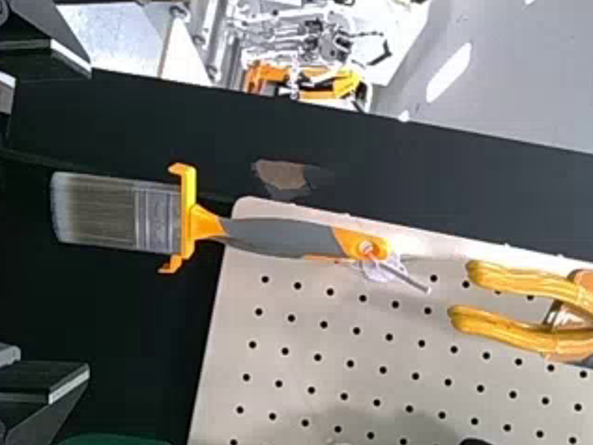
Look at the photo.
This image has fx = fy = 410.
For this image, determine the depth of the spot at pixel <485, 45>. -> roughly 1.77 meters
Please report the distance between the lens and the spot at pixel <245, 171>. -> roughly 0.40 meters
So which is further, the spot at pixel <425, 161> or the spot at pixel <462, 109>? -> the spot at pixel <462, 109>
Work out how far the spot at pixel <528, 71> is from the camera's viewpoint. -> roughly 1.76 meters
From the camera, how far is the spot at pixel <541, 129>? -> roughly 1.75 meters
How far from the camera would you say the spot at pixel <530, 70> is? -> roughly 1.76 meters
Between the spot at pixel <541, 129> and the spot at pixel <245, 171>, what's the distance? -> roughly 1.77 meters
